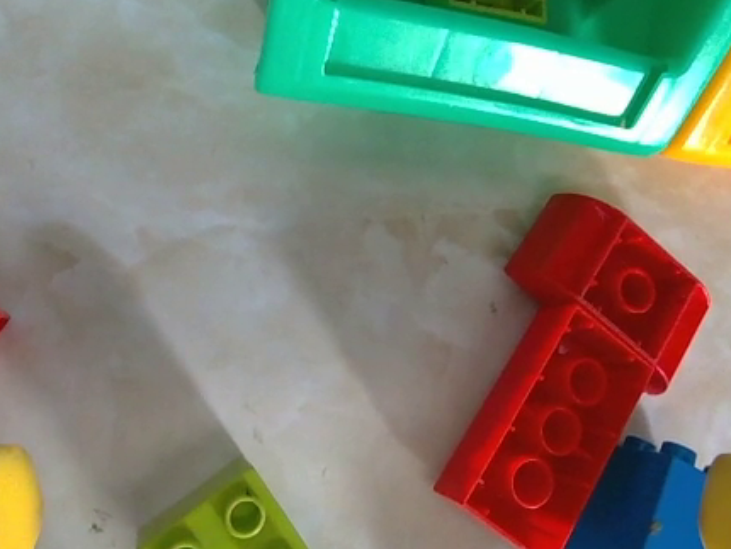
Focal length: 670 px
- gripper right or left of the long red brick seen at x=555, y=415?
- left
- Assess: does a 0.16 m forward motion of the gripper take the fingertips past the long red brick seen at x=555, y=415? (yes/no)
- yes
